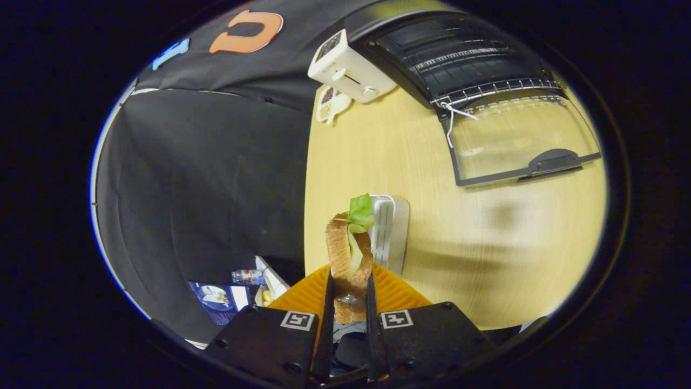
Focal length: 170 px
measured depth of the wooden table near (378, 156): 342 millimetres.
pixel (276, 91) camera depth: 564 millimetres.
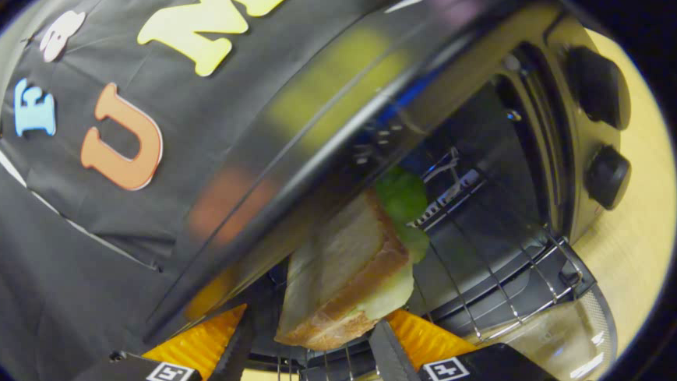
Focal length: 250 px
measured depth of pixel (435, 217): 193 millimetres.
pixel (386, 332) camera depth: 96 millimetres.
